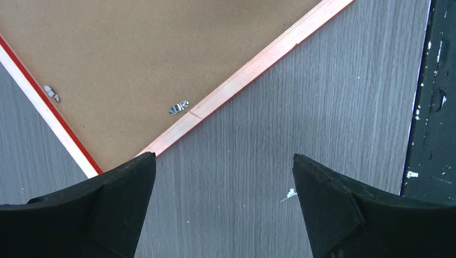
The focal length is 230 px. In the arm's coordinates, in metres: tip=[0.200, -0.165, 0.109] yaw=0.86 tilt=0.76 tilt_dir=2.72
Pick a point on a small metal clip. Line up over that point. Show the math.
Small metal clip: pixel (181, 106)
Going straight down, the gripper lands at: (249, 134)
Error right in the image ≈ -0.073 m
Error up in the image ≈ 0.028 m
Image right, in the arm's axes = (cos(yaw), sin(yaw)) = (cos(0.86), sin(0.86)) = (0.652, 0.758)
Image up, in the arm's axes = (-sin(yaw), cos(yaw)) = (-0.758, 0.652)
Move = error right × image right + error up × image up = -0.073 × (0.652, 0.758) + 0.028 × (-0.758, 0.652) = (-0.069, -0.037) m
Goal = tip + move = (0.200, -0.165) + (-0.069, -0.037) = (0.131, -0.202) m
Distance to move = √((-0.069)² + (-0.037)²) = 0.078 m
Lined up before the move (within 0.02 m)? 0.078 ≥ 0.02, so no
